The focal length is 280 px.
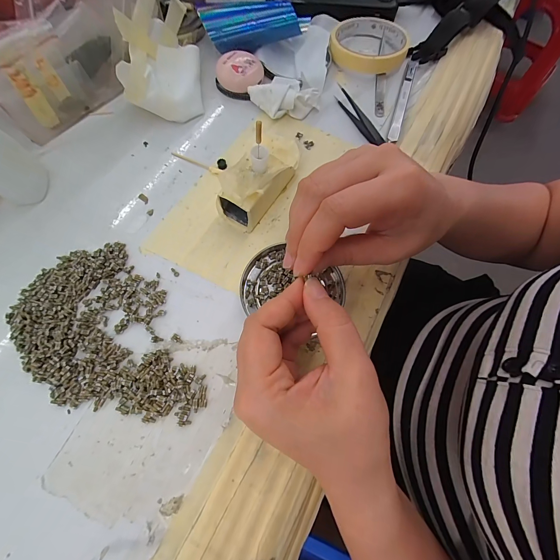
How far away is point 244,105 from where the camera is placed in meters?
0.302

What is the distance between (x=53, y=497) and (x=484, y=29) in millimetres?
623

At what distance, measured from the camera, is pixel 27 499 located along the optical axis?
0.173 meters

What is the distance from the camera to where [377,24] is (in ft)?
1.129

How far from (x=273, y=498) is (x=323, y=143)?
29.8 centimetres

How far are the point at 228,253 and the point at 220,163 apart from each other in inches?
3.60

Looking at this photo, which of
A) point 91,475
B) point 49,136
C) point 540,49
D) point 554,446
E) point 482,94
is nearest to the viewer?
point 554,446

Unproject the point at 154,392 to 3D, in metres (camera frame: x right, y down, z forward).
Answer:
(-0.084, 0.075, 0.189)

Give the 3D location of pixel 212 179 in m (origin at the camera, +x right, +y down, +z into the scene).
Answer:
(-0.063, -0.094, 0.263)

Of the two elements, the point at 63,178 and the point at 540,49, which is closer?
the point at 63,178

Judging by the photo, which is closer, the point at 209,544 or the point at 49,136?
the point at 209,544

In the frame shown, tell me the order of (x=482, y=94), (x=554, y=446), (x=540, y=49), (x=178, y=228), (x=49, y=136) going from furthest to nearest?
1. (x=540, y=49)
2. (x=482, y=94)
3. (x=49, y=136)
4. (x=178, y=228)
5. (x=554, y=446)

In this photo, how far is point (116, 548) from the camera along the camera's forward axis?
0.548 ft

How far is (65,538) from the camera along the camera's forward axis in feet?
0.548

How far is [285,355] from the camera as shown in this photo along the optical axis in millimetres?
185

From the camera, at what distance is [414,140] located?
0.286 m

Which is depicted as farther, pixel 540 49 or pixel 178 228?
pixel 540 49

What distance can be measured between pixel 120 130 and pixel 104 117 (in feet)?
0.082

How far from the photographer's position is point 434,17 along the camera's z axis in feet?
1.246

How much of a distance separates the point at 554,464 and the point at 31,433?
1.025 ft

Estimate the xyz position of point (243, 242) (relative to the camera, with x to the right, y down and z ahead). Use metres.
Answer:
(-0.031, -0.032, 0.242)

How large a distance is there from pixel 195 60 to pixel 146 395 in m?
0.323

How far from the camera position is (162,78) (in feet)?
0.886
